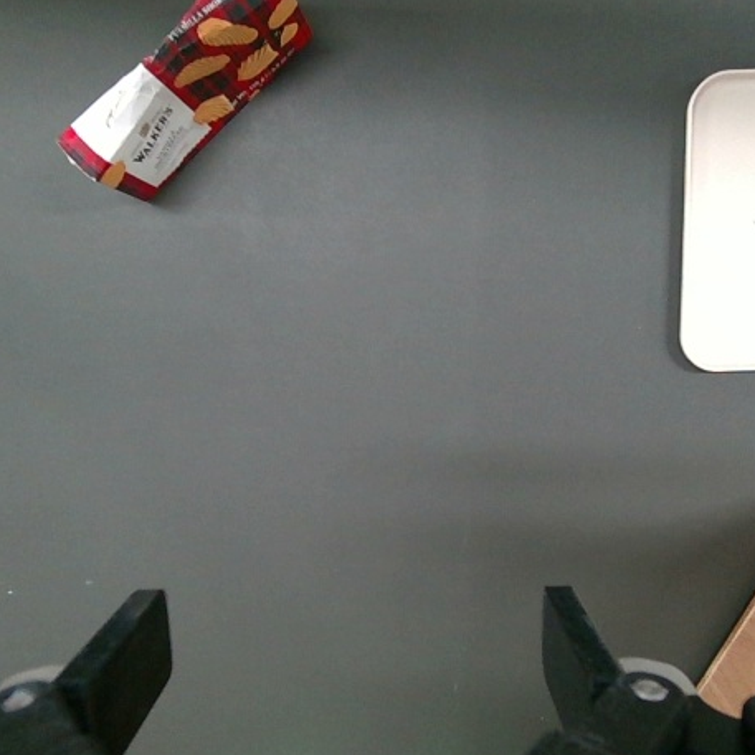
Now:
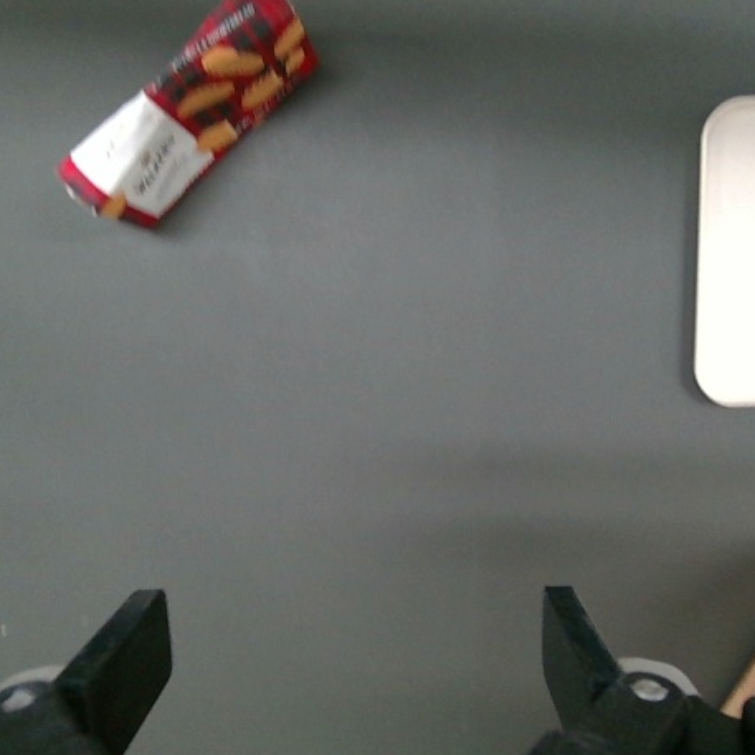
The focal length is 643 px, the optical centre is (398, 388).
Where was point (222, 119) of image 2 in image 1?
[218, 91]
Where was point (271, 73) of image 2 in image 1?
[266, 45]
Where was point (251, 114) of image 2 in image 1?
[247, 86]
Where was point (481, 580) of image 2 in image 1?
[472, 543]
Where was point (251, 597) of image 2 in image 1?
[249, 559]
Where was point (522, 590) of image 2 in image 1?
[512, 553]
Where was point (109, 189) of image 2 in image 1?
[110, 158]
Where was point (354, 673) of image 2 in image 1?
[349, 633]
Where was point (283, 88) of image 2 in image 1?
[277, 60]
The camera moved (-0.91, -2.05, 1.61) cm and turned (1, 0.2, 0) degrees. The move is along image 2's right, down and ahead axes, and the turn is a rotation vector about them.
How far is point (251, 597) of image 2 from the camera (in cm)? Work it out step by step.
Match in image 1: (249, 559)
Lens distortion: small
Without the rotation = (249, 559) rotated by (-1, -0.2, 0) degrees = (246, 571)
Parallax in y = 571 - 597 = -26 px
Pixels from centre = 571 - 388 = 183 px
Depth = (focal length * move down - pixels from centre * move ahead) / parallax = (643 * (-2.05) - 183 * 1.61) / (-26) = (-1318.15 - 294.63) / (-26) = -1612.78 / (-26) = 62.0 cm
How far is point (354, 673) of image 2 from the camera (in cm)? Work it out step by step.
Match in image 1: (349, 633)
Lens distortion: small
Without the rotation = (349, 633) rotated by (-1, -0.2, 0) degrees = (346, 646)
Parallax in y = 646 - 673 = -27 px
Pixels from centre = 646 - 388 = 258 px
Depth = (focal length * move down - pixels from centre * move ahead) / parallax = (643 * (-2.05) - 258 * 1.61) / (-27) = (-1318.15 - 415.38) / (-27) = -1733.53 / (-27) = 64.2 cm
